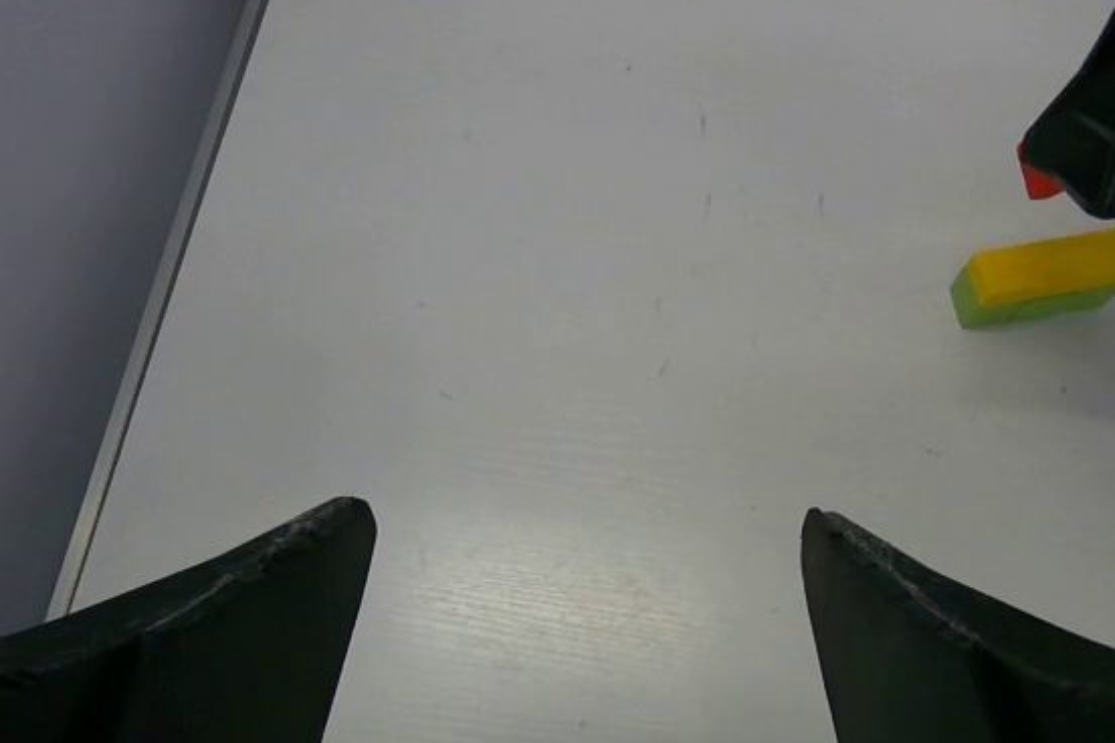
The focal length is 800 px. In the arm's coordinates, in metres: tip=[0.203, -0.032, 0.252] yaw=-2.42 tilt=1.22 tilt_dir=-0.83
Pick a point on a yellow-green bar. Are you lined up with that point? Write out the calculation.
Yellow-green bar: at (1043, 277)
Spot straight below the gripper: (624, 639)
Error right in the image ≈ 0.206 m
Error up in the image ≈ 0.169 m
Image right, in the arm's axes = (cos(yaw), sin(yaw)) = (cos(-2.42), sin(-2.42)) = (-0.751, -0.661)
Image up, in the arm's axes = (-sin(yaw), cos(yaw)) = (0.661, -0.751)
Move = error right × image right + error up × image up = 0.206 × (-0.751, -0.661) + 0.169 × (0.661, -0.751) = (-0.043, -0.263) m
New position = tip + move = (0.203, -0.032) + (-0.043, -0.263) = (0.160, -0.295) m
Distance to move = √((-0.043)² + (-0.263)²) = 0.266 m
Lined up (within 0.02 m)? 0.266 ≥ 0.02, so no
